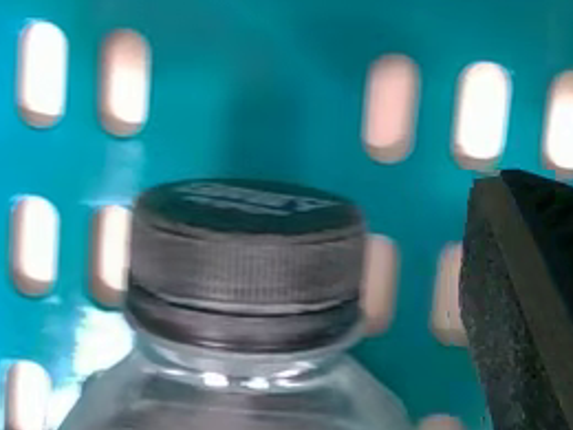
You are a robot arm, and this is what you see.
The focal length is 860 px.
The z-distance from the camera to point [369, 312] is 7 inches.
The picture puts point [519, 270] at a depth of 4 inches.
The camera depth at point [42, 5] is 7 inches.
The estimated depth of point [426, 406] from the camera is 7 inches.
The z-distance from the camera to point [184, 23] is 7 inches.
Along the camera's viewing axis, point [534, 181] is 5 inches out.
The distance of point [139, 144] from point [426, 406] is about 3 inches.
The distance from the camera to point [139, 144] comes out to 7 inches.
